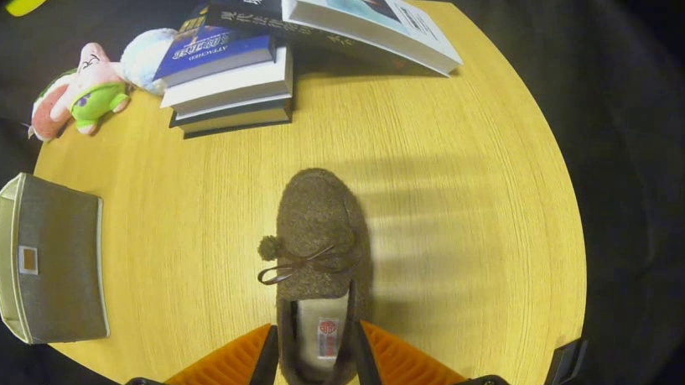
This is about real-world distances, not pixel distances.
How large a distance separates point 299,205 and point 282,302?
0.324 ft

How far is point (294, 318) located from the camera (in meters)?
0.211

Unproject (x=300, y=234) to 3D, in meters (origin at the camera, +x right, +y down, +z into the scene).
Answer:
(-0.035, 0.040, 0.228)

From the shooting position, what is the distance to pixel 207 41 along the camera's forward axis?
279 millimetres

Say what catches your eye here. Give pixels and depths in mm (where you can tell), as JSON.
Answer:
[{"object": "brown slipper", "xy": [318, 267], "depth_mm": 214}, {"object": "yellow bench", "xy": [456, 182], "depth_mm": 304}, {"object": "grey storage box", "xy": [49, 271]}]

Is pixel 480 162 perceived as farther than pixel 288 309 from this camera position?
Yes

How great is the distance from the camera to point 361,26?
25.3cm

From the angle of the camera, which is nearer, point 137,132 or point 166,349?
point 166,349

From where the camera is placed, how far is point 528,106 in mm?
338

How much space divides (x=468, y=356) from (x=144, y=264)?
439 millimetres

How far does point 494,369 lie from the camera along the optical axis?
224 mm

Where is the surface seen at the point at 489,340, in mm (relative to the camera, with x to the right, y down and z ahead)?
(175, 185, 239)

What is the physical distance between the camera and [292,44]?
31.1cm

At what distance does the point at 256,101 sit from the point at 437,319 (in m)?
0.358

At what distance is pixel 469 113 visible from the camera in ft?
1.102

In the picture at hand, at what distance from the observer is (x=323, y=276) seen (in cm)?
21.2

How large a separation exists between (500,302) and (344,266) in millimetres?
198

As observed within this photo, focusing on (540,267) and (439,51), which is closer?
(540,267)
